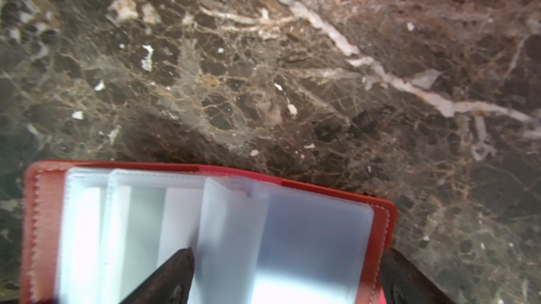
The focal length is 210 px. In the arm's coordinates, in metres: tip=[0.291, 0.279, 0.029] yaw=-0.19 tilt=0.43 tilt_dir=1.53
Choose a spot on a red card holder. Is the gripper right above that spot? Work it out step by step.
Red card holder: pixel (42, 201)
Spot straight below the gripper: (286, 254)
Offset right in the picture ~ -0.090 m
Offset up in the picture ~ 0.029 m
Picture right, in the arm's axes = (cos(yaw), sin(yaw)) = (cos(-0.19), sin(-0.19)) = (0.982, -0.189)
Picture up, in the arm's axes = (-sin(yaw), cos(yaw)) = (0.189, 0.982)
Move = offset right * picture right + offset up * picture up = -0.090 * (0.982, -0.189) + 0.029 * (0.189, 0.982) = (-0.083, 0.045) m
New position = tip + move = (0.291, 0.279) + (-0.083, 0.045) = (0.208, 0.324) m
Distance to move = sqrt((-0.083)**2 + 0.045**2) = 0.094 m
Lined up (within 0.02 m)? 0.094 >= 0.02, so no
